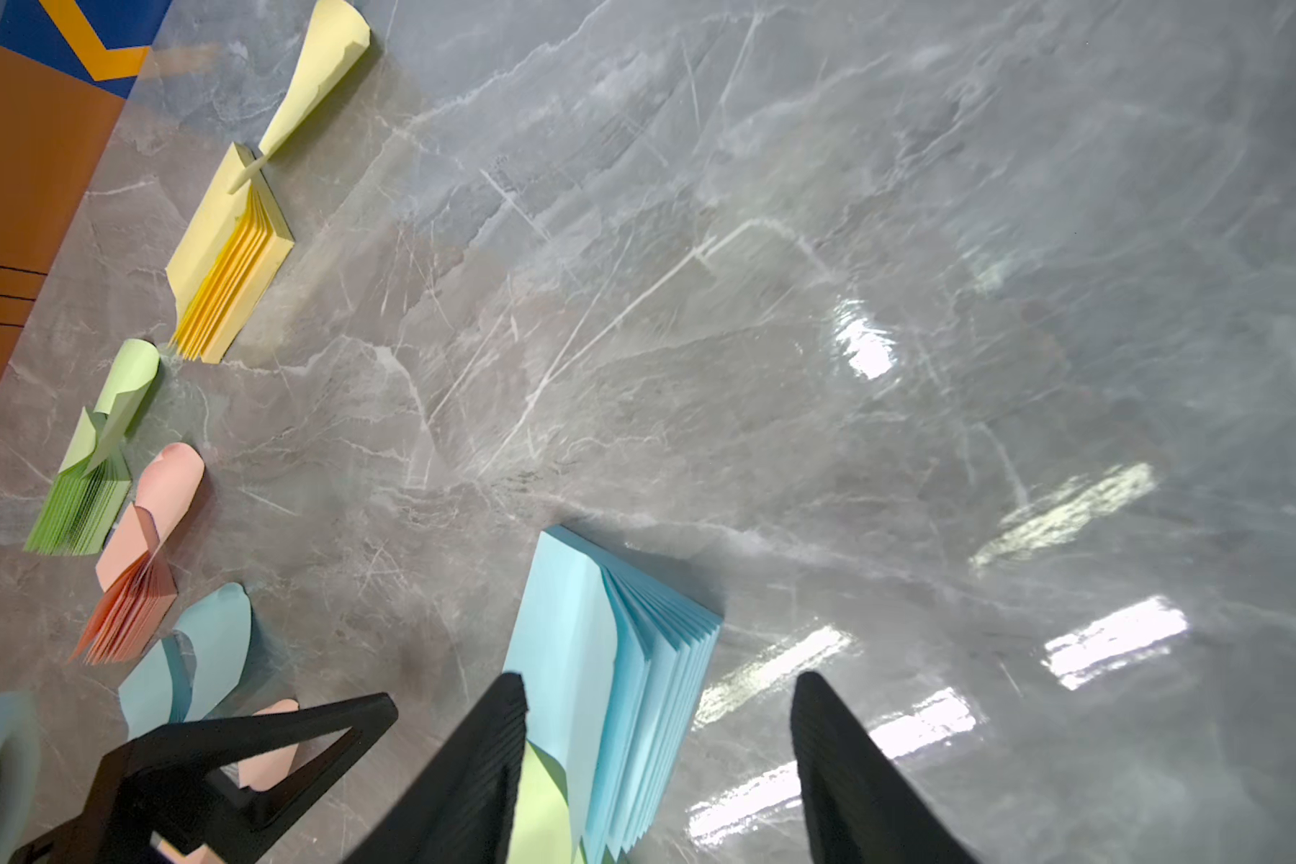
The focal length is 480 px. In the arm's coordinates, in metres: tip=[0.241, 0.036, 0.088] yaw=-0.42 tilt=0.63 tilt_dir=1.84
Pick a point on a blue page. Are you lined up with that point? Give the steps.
Blue page: pixel (561, 652)
Where the gripper would land if it went straight down: (760, 581)
Error right in the picture ~ -0.073 m
Error up in the picture ~ -0.032 m
Picture right, in the arm's axes = (cos(yaw), sin(yaw)) = (cos(-0.42), sin(-0.42)) = (0.913, -0.408)
Picture up, in the arm's axes = (-sin(yaw), cos(yaw)) = (0.408, 0.913)
Move = error right * picture right + error up * picture up = -0.073 * (0.913, -0.408) + (-0.032) * (0.408, 0.913) = (-0.080, 0.001) m
Goal = tip + move = (0.241, 0.036) + (-0.080, 0.001) = (0.161, 0.037) m
Distance to move = sqrt((-0.080)**2 + 0.001**2) = 0.080 m
Lined up (within 0.02 m)? 0.080 >= 0.02, so no
